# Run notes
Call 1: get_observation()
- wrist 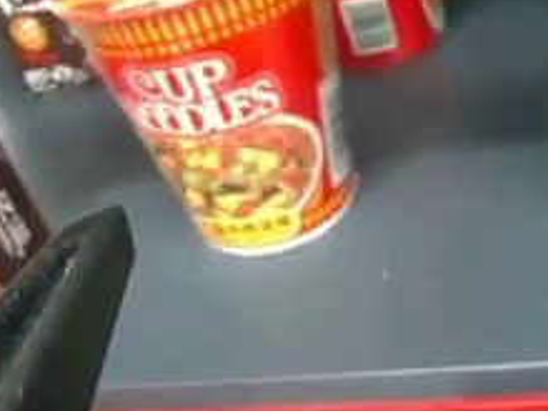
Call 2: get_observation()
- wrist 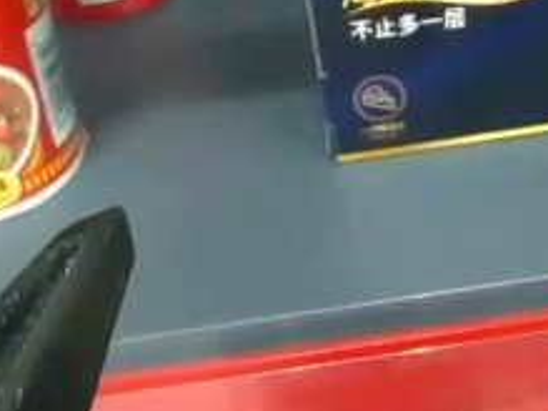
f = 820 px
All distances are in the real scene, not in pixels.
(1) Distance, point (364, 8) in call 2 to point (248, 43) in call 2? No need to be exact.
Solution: Approx. 12 cm.
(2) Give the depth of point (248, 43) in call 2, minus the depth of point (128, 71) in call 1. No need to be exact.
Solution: 9 cm.
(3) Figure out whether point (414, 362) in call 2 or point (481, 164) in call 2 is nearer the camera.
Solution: Point (414, 362) in call 2.
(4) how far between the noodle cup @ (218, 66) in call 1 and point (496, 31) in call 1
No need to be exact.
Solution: Approx. 21 cm.
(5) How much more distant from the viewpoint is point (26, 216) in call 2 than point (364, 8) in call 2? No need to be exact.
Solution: Approx. 4 cm.
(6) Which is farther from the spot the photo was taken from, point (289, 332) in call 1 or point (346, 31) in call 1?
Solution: Point (346, 31) in call 1.
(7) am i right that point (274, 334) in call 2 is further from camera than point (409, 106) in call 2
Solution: Nope.
